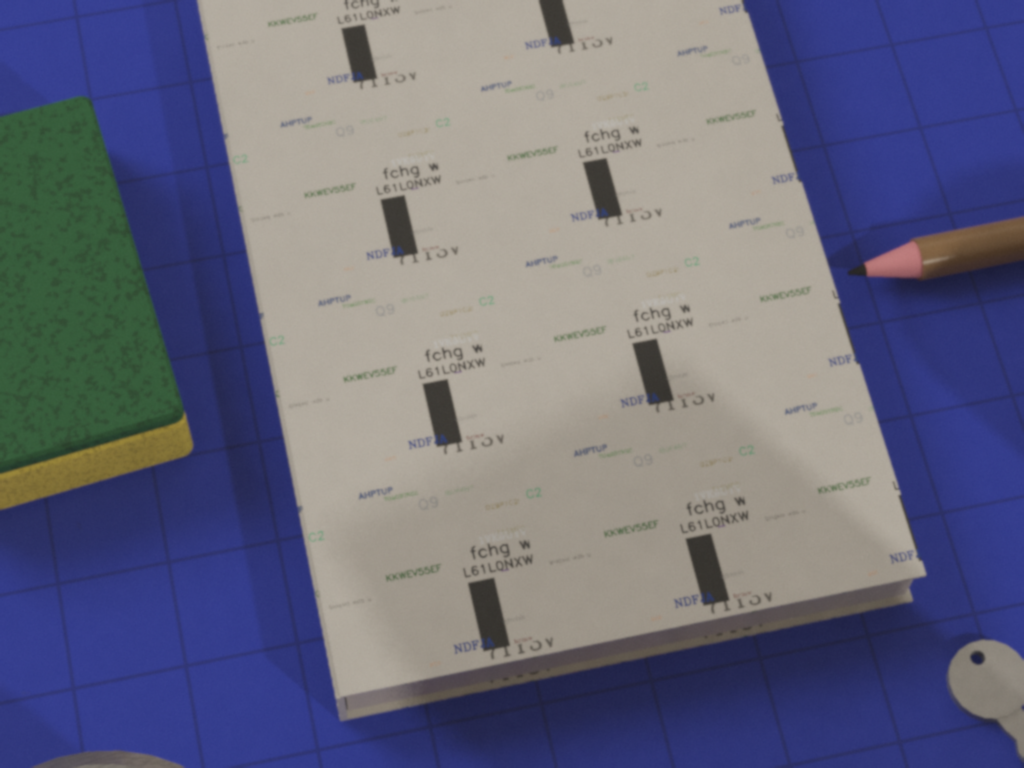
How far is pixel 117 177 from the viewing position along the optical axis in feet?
2.16

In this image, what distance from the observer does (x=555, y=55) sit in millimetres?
654

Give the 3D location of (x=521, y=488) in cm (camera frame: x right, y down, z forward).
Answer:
(0.2, 2.7, 59.7)

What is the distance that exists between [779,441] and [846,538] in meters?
0.03

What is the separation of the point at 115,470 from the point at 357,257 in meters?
0.09

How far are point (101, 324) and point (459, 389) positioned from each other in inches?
3.77

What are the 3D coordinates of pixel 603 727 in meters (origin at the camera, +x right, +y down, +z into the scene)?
(0.024, 0.088, 0.591)

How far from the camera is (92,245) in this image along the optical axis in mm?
616

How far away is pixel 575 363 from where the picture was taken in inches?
24.12

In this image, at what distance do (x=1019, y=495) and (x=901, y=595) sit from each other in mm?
45

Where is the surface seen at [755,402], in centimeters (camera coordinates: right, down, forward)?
(6.4, 0.5, 60.9)

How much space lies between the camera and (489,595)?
0.58 metres

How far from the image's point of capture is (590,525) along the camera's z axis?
1.946 feet

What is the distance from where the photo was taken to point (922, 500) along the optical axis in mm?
620

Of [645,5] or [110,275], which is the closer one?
[110,275]

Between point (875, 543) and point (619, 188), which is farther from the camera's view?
point (619, 188)

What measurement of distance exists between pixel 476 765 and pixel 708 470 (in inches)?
3.82

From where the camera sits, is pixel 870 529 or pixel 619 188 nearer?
pixel 870 529

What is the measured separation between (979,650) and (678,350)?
0.365 feet

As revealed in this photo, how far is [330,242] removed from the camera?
0.63 meters

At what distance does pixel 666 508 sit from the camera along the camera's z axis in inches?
23.44
